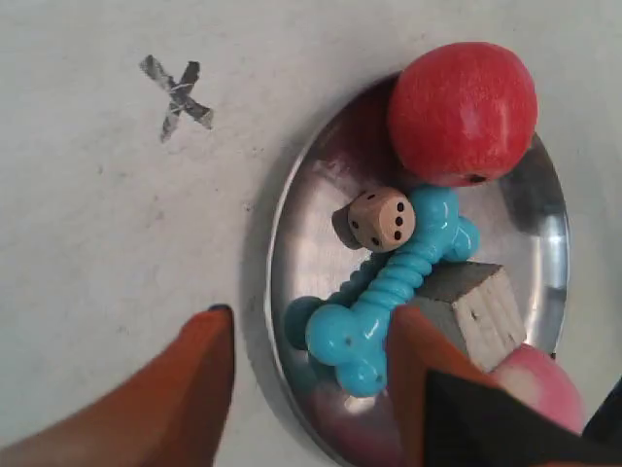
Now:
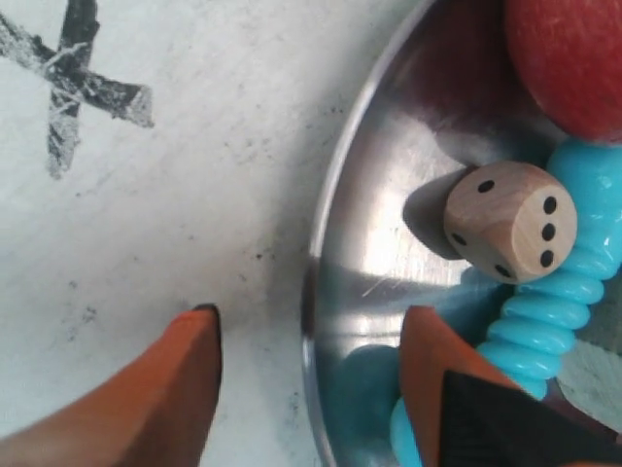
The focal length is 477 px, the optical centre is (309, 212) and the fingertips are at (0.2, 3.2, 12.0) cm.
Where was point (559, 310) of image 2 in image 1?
[407, 274]
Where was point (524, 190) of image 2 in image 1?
[388, 196]
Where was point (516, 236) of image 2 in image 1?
[382, 218]
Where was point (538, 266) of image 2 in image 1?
[393, 238]
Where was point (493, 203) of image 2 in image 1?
[372, 203]
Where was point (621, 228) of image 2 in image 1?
[443, 233]
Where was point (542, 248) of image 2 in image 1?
[395, 229]
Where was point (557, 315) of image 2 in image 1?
[406, 277]
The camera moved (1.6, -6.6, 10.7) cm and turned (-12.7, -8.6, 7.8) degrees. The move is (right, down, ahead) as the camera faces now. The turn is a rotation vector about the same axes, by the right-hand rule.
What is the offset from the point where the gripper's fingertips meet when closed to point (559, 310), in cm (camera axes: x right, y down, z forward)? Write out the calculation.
In image 1: (407, 274)
Lens distortion: small
Without the rotation = (407, 274) rotated by (12.7, 8.6, -7.8) degrees = (485, 149)
Disparity in y = 149 - 310 = -161 px
Pixels from centre = 149 - 212 = -63 px
Depth = (focal length · move down - pixels from centre · move ahead) / disparity = (477 · (-6.6) - (-63) · 10.7) / (-161) = (-3148.2 - (-674.1)) / (-161) = -2474.1 / (-161) = 15.4 cm
Right of the camera = (x - centre x) · depth / focal length = (559 - 309) · 15.4 / 477 = 8.1 cm
Down from the camera = (y - centre y) · depth / focal length = (310 - 212) · 15.4 / 477 = 3.2 cm
Offset = (right, down, depth) - fingertips = (8.1, 3.2, 15.4) - (0.2, 3.2, 12.0) = (7.9, 0.0, 3.4) cm
Would the fingertips close on that exact spot? no
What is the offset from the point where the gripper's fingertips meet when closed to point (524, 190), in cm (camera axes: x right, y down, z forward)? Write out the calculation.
In image 1: (388, 196)
Lens distortion: small
Without the rotation = (388, 196) rotated by (12.7, 8.6, -7.8) degrees = (458, 68)
Disparity in y = 68 - 190 = -122 px
Pixels from centre = 68 - 212 = -144 px
Depth = (focal length · move down - pixels from centre · move ahead) / disparity = (477 · (-6.6) - (-144) · 10.7) / (-122) = (-3148.2 - (-1540.8)) / (-122) = -1607.4 / (-122) = 13.2 cm
Right of the camera = (x - centre x) · depth / focal length = (524 - 309) · 13.2 / 477 = 5.9 cm
Down from the camera = (y - centre y) · depth / focal length = (190 - 212) · 13.2 / 477 = -0.6 cm
Offset = (right, down, depth) - fingertips = (5.9, -0.6, 13.2) - (0.2, 3.2, 12.0) = (5.7, -3.8, 1.2) cm
Would the fingertips close on that exact spot? no
